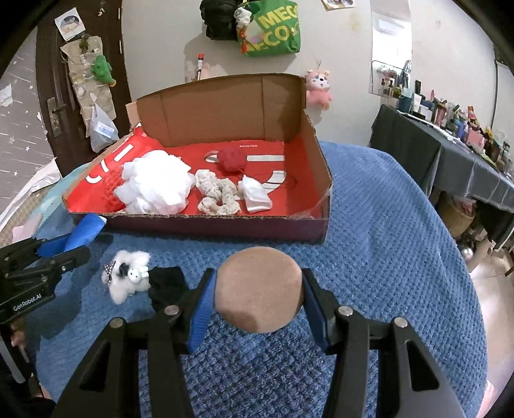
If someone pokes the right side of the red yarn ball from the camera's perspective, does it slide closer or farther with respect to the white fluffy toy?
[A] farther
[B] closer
B
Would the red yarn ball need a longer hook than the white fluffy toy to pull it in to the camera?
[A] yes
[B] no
A
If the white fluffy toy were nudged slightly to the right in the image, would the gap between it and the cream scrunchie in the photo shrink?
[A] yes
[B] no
A
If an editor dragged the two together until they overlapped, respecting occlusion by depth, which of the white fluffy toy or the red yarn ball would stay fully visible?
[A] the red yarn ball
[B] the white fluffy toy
B
